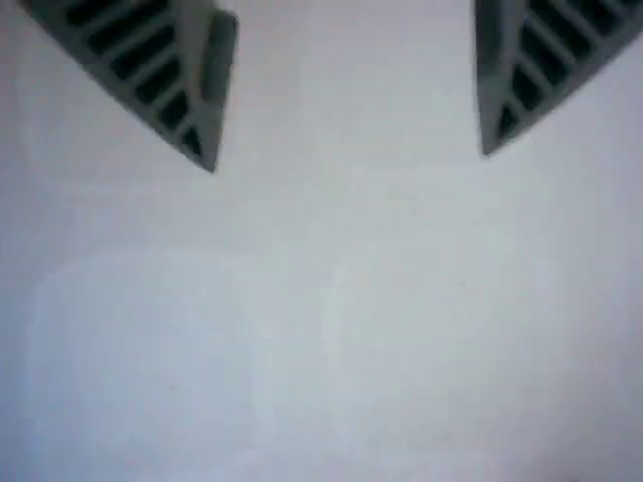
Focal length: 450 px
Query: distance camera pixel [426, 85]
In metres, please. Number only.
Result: 0.255
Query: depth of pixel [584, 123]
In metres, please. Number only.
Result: 0.251
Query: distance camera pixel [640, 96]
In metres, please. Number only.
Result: 0.247
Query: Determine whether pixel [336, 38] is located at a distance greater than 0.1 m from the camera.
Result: yep
